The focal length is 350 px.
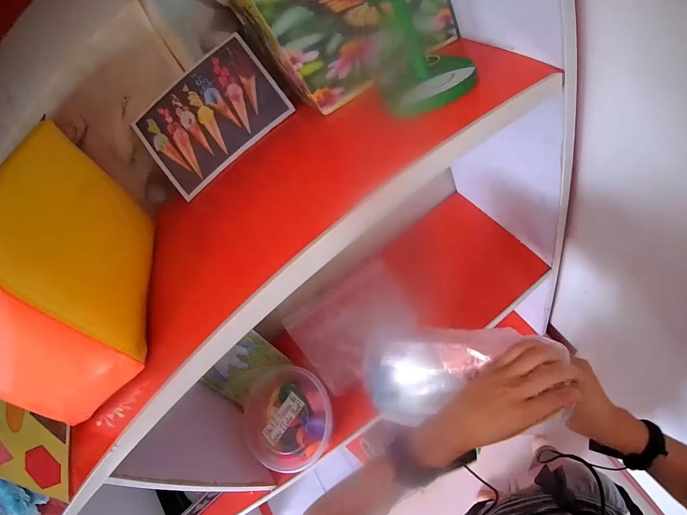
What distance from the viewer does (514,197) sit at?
1.477ft

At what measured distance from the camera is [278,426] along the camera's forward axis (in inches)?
19.27

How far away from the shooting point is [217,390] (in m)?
0.574

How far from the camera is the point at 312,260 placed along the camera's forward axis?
9.13 inches

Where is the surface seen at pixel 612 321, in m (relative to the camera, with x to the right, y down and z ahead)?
(0.464, 0.100, 0.459)

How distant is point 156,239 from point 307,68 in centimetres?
23.8

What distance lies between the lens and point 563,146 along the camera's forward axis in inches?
11.36

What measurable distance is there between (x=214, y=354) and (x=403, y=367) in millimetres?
185

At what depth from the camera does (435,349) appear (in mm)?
306

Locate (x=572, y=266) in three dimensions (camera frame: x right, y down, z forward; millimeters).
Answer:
(402, 5, 515)

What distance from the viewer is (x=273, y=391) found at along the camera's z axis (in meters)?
0.566

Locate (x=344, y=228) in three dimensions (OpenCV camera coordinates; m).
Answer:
(0.001, -0.020, 0.231)

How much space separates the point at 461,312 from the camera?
526 mm

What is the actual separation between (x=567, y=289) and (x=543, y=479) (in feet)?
1.248

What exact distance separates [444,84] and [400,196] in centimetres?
10.4

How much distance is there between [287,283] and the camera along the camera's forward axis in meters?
0.233
